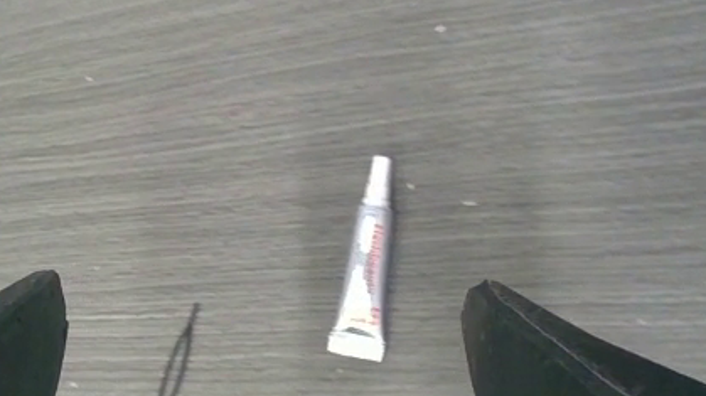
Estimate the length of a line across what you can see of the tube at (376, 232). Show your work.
Actual size: about 7.3 cm
Edge pixels: (354, 358), (390, 158)
Apparent size = sqrt((390 - 354)^2 + (358 - 158)^2) = 203 px
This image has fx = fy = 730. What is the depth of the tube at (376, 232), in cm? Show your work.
Distance from the camera = focal length * actual size / apparent size = 730 * 7.3 / 203 = 26.3 cm
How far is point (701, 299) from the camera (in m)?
0.22
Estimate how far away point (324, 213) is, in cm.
27.1
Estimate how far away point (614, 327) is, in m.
0.23
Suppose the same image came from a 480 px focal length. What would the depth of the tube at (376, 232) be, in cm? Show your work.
Distance from the camera = focal length * actual size / apparent size = 480 * 7.3 / 203 = 17.3 cm
